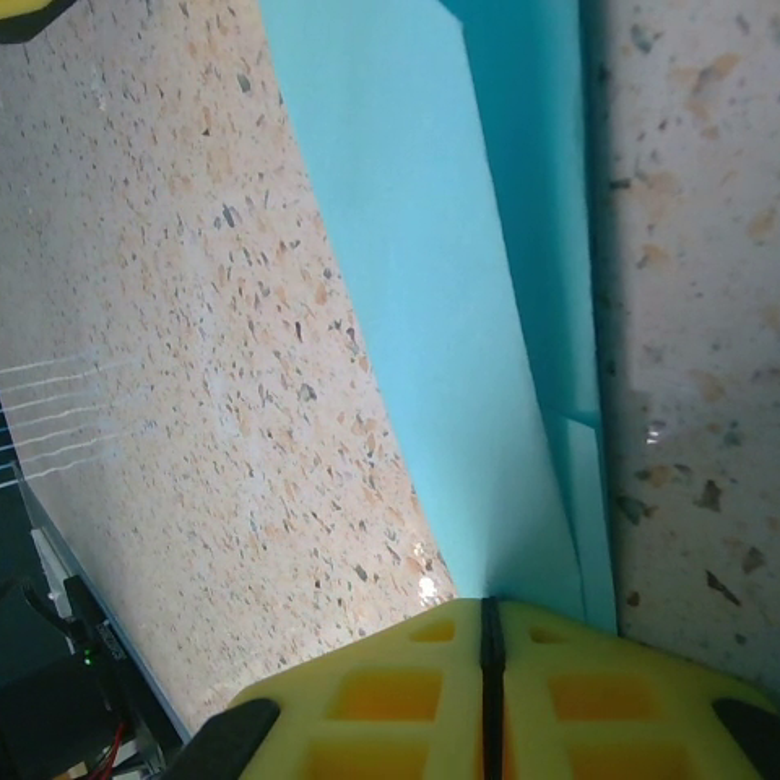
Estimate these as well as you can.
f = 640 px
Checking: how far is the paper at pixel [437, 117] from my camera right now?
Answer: 7.4 cm
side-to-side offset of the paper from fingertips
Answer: 0.7 cm to the left
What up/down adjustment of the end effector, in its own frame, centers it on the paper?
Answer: 6.9 cm up
